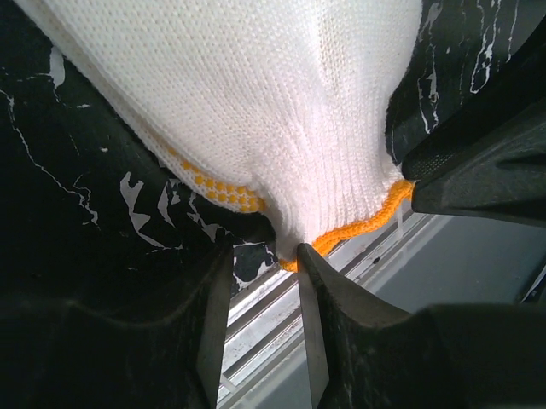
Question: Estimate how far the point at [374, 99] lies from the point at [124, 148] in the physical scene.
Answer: 10.1 cm

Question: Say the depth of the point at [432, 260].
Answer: 30.3 cm

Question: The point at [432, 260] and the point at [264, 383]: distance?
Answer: 18.9 cm

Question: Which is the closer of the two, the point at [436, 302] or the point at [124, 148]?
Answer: the point at [124, 148]

